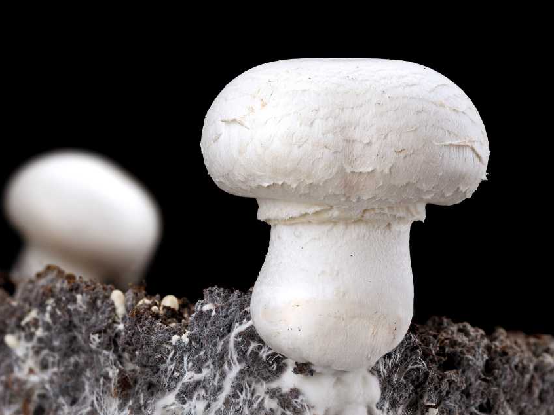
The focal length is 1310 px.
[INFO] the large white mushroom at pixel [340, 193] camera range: 20.6 centimeters.
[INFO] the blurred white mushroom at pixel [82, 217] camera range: 36.9 centimeters.
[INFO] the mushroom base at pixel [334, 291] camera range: 21.0 centimeters.
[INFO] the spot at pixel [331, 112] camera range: 20.3 centimeters.
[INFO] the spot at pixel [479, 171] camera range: 21.0 centimeters.
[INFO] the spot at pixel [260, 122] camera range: 20.6 centimeters.
